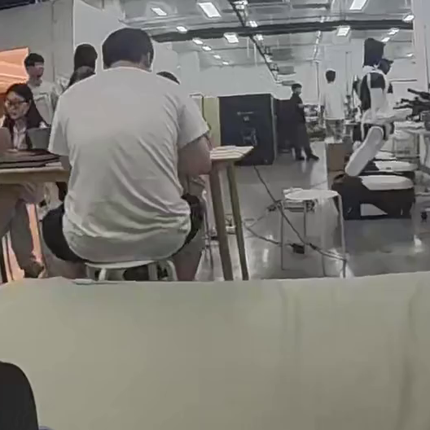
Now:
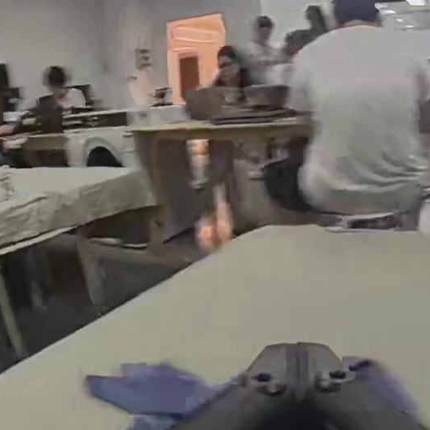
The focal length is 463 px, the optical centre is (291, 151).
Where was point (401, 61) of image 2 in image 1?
[163, 103]
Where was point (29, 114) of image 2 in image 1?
out of view
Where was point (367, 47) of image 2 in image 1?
[127, 90]
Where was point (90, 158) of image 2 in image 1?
out of view
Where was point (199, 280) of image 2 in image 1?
out of view
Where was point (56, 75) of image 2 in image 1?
out of view
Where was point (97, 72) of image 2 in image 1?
out of view
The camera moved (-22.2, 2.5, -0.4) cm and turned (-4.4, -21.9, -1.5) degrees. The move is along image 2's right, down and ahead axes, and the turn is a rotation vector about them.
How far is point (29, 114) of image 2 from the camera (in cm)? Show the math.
Match in image 1: out of view, so can't triangulate
Estimated depth ~ 296.9 cm
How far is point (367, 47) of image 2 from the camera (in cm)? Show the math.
Match in image 1: (127, 90)
Lens distortion: too large to triangulate
Estimated depth ~ 155.3 cm
